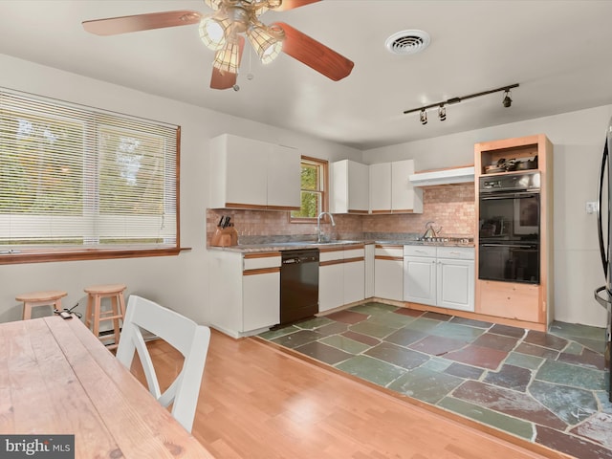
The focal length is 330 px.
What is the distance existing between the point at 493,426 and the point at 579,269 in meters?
2.90

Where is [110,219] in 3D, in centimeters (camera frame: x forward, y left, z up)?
(309, 183, 9)

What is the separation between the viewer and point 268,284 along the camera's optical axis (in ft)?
11.6

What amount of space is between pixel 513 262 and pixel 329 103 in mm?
2716

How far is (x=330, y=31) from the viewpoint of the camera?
2.22m

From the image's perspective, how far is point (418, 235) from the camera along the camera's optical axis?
16.8 feet

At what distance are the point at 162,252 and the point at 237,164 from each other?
1210 millimetres

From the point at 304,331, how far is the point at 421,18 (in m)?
2.95

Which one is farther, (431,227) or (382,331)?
(431,227)

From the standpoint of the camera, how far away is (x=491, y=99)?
11.3ft

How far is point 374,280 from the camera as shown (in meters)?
4.93

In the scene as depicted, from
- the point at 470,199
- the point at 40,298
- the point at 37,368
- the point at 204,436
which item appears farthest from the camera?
the point at 470,199

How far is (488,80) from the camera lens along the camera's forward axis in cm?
297

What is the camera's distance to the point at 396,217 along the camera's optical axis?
5.43 metres

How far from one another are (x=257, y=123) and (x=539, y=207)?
3.38 metres

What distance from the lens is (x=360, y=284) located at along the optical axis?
186 inches

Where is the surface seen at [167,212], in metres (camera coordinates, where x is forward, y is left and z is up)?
(3.45, 1.44, 0.17)

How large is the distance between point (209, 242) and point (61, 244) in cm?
135

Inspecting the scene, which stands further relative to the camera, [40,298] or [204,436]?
[40,298]

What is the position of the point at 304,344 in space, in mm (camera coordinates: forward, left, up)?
(3178, 14, -1105)

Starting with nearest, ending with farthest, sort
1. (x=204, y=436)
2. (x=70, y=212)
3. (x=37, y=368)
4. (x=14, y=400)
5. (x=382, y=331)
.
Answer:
(x=14, y=400) < (x=37, y=368) < (x=204, y=436) < (x=70, y=212) < (x=382, y=331)

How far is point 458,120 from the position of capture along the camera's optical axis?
4.13 m
